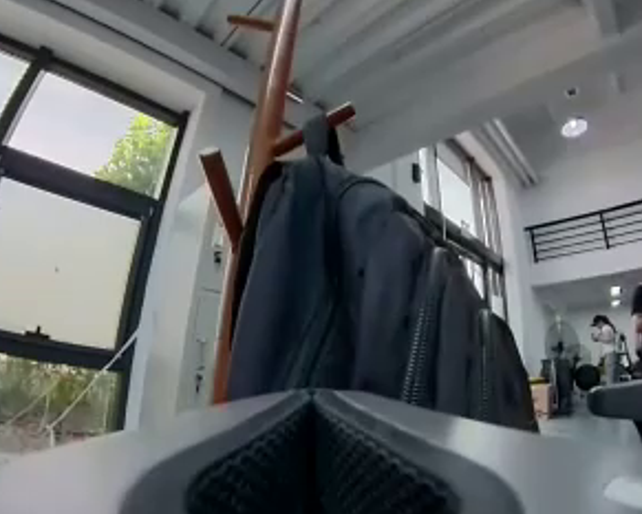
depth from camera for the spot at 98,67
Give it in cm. 152 centimetres.
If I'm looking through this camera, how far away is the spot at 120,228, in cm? 165 centimetres.
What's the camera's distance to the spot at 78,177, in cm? 149 centimetres.
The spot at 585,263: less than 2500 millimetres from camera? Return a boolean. False
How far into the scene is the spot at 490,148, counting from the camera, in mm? 5544 millimetres.
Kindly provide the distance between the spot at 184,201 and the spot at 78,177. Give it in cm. 63 centimetres.
